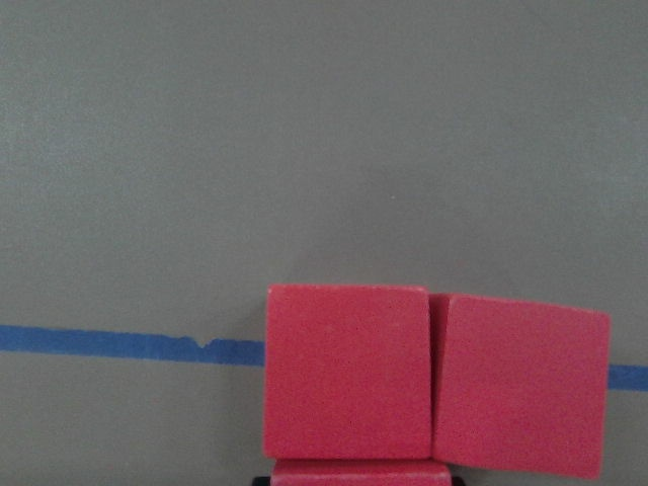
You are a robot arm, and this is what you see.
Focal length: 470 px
Q1. How far does the camera sit from the spot at pixel 89,301?
(a) 0.188m
(b) 0.325m
A1. (a) 0.188m

Q2. Work out how far the spot at pixel 15,449 is from the camera's viewpoint.
(a) 0.181m
(b) 0.084m
A2. (a) 0.181m

Q3. What distance separates the spot at pixel 143,181 from the spot at pixel 15,449?
(a) 0.032m
(b) 0.075m
(c) 0.049m
(d) 0.115m
A3. (d) 0.115m

Q4. How far away does the spot at pixel 646,53 sit from the point where this was shot?
(a) 0.210m
(b) 0.340m
(c) 0.130m
A4. (a) 0.210m

